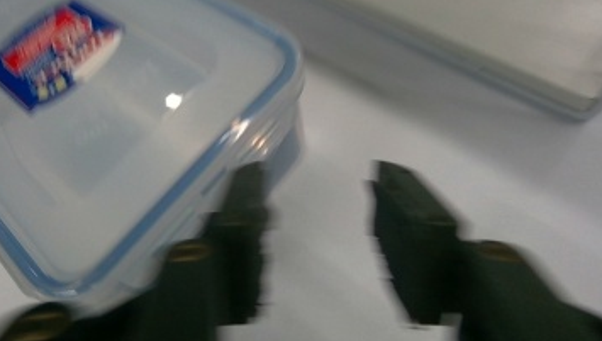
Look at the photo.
the spot at pixel 278,229 depth from viewpoint - 18.2 centimeters
measured distance the spot at pixel 521,67 to the spot at pixel 441,114 - 4.5 centimeters
estimated 3D distance, the spot at pixel 379,4 to the spot at pixel 278,229 - 14.6 centimeters
distance between the spot at pixel 212,43 and the spot at pixel 590,204 - 18.0 centimeters
estimated depth of the spot at pixel 441,114 - 19.8 centimeters
the spot at pixel 212,43 depth estimate - 14.2 centimeters
camera depth of the spot at pixel 590,204 - 17.0 centimeters
camera depth of the spot at pixel 379,4 - 22.0 centimeters
